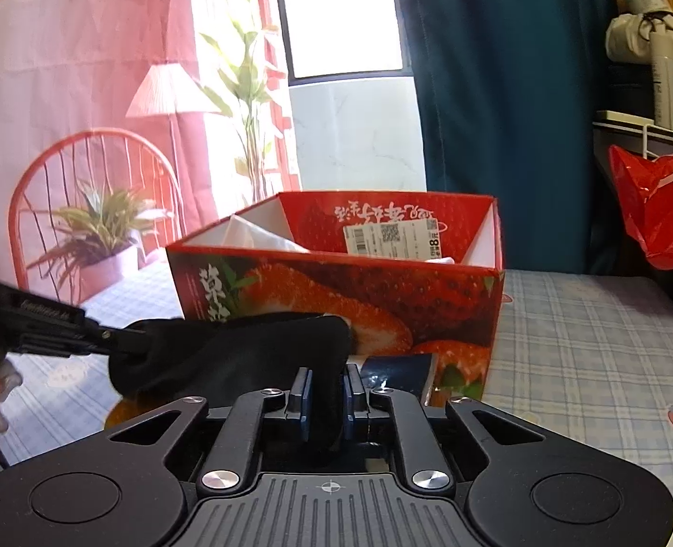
Prompt: Estimate depth: the surface at (151, 298).
[a] 10 inches [b] 45 inches [c] 21 inches
Response: [c] 21 inches

Prompt: For this image, determine the depth of the surface at (566, 59).
[a] 14 inches [b] 24 inches
Response: [a] 14 inches

Prompt: need distance the surface at (151, 298) to the surface at (566, 59)
[a] 113 inches [b] 57 inches [c] 225 inches [d] 29 inches
Response: [d] 29 inches

